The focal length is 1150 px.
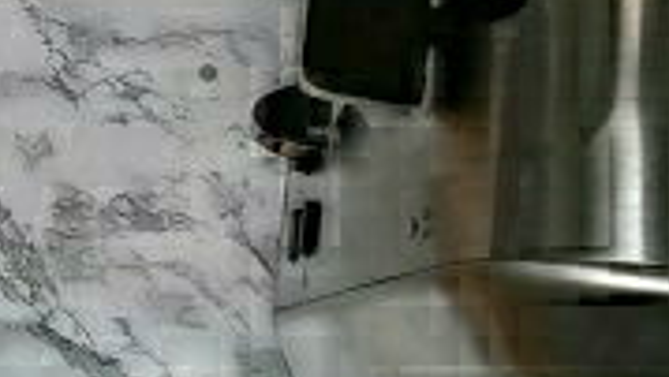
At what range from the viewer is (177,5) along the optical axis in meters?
0.390

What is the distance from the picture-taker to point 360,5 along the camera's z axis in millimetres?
237

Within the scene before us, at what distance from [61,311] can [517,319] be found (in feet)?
0.593

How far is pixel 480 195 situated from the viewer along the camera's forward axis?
0.771ft

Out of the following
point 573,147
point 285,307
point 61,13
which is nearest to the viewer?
point 573,147

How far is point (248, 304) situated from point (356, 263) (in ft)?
0.330

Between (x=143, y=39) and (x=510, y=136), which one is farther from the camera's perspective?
(x=143, y=39)

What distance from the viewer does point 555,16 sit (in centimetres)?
22.8

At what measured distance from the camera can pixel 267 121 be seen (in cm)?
33.0

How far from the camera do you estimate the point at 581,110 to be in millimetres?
224

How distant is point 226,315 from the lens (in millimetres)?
377

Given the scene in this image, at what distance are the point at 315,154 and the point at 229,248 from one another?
0.063m

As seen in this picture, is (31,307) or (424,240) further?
(31,307)

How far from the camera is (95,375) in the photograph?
1.184 feet

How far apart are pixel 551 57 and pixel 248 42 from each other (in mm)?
184

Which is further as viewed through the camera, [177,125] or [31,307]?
[177,125]

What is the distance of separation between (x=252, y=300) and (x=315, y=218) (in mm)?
67

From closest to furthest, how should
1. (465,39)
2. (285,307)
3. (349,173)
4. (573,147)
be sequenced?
(573,147) < (465,39) < (349,173) < (285,307)

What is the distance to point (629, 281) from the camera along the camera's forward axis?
0.713 ft

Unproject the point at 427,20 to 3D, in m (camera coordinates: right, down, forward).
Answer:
(0.019, -0.035, 0.245)

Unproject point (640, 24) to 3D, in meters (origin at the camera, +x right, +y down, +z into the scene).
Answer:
(0.056, -0.031, 0.222)

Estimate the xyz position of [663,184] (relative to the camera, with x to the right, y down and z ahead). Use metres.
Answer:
(0.059, -0.001, 0.219)
